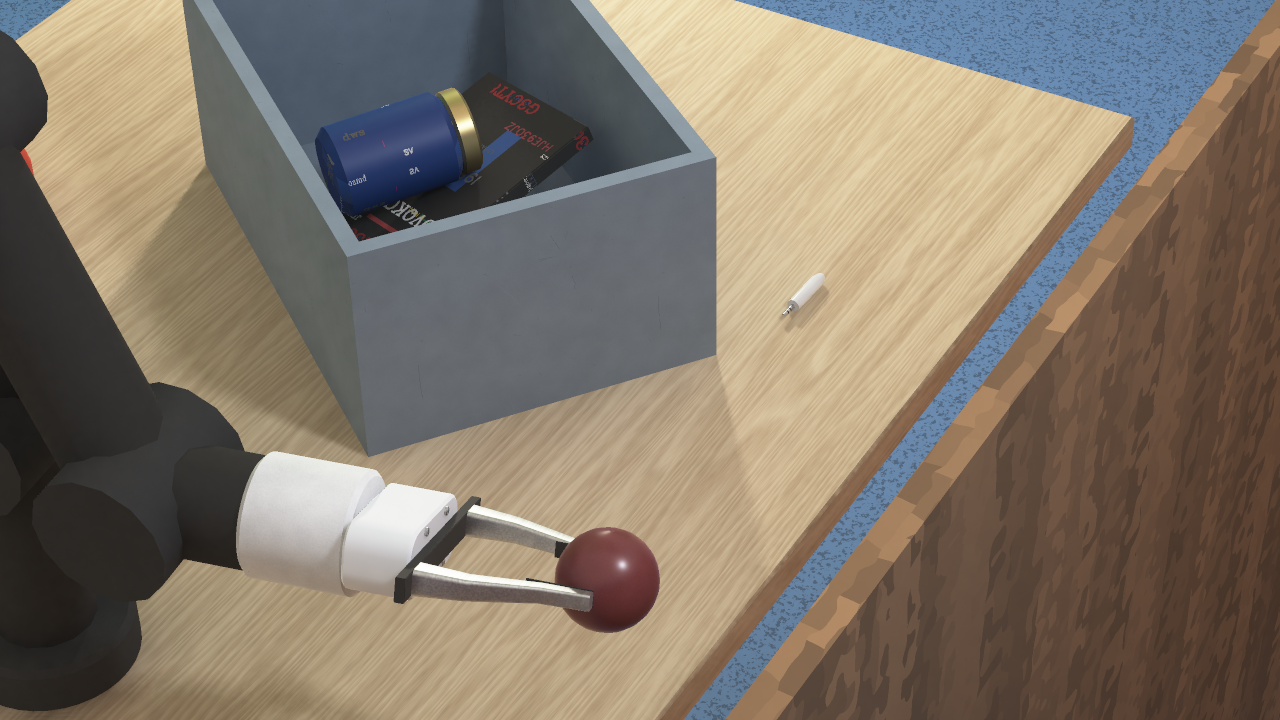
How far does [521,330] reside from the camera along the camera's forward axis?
187.0 centimetres

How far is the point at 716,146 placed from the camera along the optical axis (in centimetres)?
215.7

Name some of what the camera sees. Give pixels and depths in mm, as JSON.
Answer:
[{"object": "jar", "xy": [398, 151], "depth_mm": 1925}]

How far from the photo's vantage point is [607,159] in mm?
2027

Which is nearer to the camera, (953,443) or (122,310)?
(953,443)

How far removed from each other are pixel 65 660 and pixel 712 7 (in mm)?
887

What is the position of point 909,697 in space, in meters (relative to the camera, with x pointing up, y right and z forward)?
(-0.171, 0.136, 1.404)

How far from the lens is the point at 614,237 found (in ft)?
6.088

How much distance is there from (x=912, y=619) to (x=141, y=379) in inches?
17.89

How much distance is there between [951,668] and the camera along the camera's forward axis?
145.4 centimetres

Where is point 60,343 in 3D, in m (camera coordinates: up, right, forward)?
(0.009, -0.312, 1.495)

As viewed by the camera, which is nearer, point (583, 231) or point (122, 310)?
point (583, 231)

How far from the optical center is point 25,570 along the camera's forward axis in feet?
5.429

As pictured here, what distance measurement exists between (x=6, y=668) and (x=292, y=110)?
60.6 cm

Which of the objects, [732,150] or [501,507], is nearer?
[501,507]

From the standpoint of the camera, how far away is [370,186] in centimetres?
192.5

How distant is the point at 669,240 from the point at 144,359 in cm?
39.0

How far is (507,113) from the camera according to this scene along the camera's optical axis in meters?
2.017
